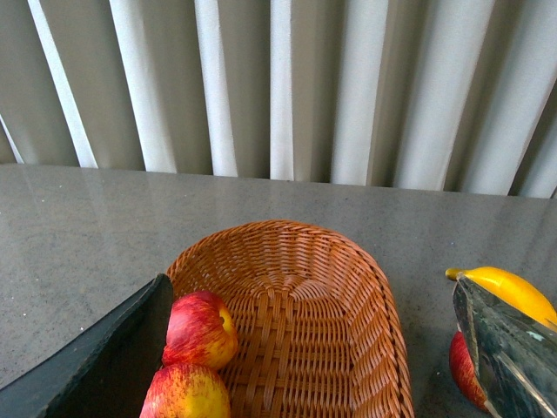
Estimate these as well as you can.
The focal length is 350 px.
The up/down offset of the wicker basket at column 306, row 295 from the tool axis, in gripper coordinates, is 21.4cm down.
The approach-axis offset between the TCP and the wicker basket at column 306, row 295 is 22.5cm.
